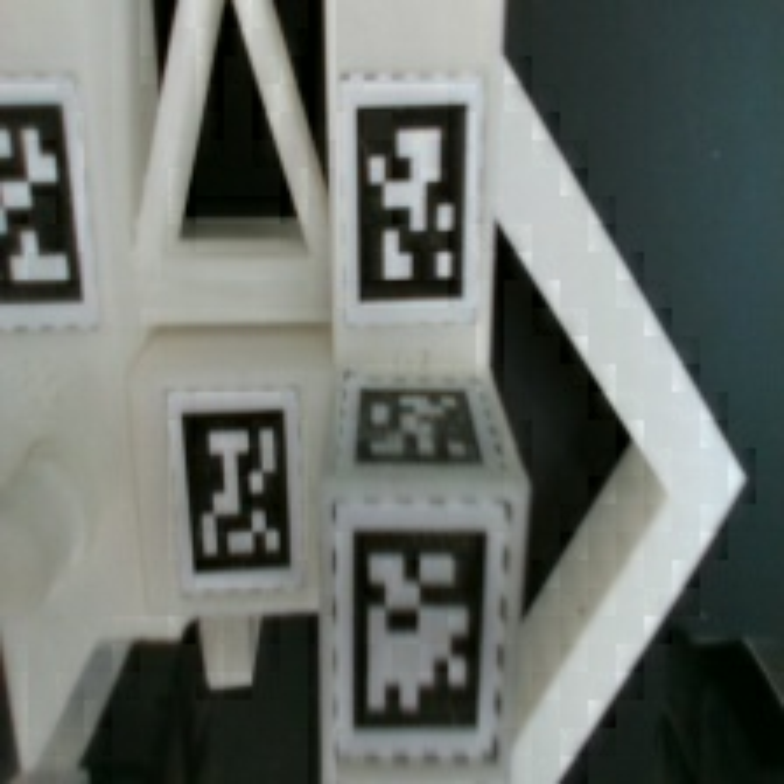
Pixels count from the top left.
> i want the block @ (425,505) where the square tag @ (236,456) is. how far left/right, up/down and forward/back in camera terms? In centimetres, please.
3.6 to the left / 0.2 up / 3.1 forward
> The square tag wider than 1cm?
Yep
